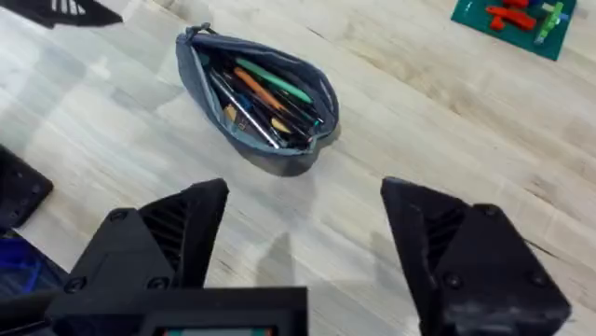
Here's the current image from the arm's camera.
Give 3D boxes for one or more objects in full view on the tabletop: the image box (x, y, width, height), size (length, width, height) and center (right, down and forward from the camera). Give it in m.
1. blue pencil case: [176, 24, 163, 133]; [0.207, 0.113, 0.096]; [-0.058, -0.083, 0.421] m

